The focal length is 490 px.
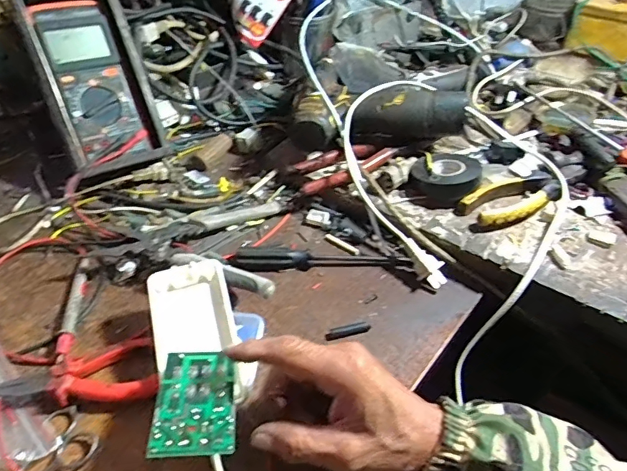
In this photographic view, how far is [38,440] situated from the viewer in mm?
347

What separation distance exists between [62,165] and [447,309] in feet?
1.51

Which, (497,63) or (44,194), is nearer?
(44,194)

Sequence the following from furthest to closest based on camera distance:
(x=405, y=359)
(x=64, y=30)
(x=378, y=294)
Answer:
(x=64, y=30) > (x=378, y=294) > (x=405, y=359)

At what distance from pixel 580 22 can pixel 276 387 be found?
2.706 ft

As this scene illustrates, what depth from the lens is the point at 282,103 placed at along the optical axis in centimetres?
68.9

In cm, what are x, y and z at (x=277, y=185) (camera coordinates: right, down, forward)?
(-4.2, -5.9, 57.7)

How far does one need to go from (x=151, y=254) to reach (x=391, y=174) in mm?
260

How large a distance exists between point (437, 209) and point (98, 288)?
1.134ft

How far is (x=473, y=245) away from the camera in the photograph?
1.596 ft

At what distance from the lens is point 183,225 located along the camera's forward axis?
50.5 cm

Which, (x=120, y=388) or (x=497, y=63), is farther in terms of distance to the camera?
(x=497, y=63)

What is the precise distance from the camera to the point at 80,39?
0.54m

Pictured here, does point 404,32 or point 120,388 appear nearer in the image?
point 120,388

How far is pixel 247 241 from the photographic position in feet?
1.69

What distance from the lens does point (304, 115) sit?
0.53m

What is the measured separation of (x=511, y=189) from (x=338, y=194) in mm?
191

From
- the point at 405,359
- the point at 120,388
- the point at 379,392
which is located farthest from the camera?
the point at 405,359

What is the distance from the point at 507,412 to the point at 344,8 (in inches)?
24.18

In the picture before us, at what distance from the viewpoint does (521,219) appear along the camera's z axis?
50.5 cm

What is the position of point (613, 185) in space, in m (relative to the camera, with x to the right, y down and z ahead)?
(0.330, -0.055, 0.541)

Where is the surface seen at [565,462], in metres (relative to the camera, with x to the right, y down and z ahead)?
(0.170, 0.153, 0.332)

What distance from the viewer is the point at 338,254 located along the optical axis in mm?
507
